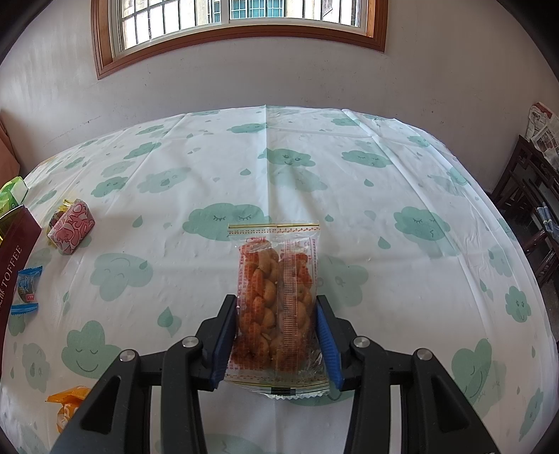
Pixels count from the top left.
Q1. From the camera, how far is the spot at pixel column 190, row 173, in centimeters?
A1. 22.8

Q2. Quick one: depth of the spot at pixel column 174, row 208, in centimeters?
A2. 18.7

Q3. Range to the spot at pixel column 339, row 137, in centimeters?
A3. 30.7

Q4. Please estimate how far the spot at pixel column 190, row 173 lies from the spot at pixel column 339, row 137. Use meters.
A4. 0.222

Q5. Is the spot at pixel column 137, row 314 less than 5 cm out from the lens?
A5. Nope

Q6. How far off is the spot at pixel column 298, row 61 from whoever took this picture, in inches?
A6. 31.9

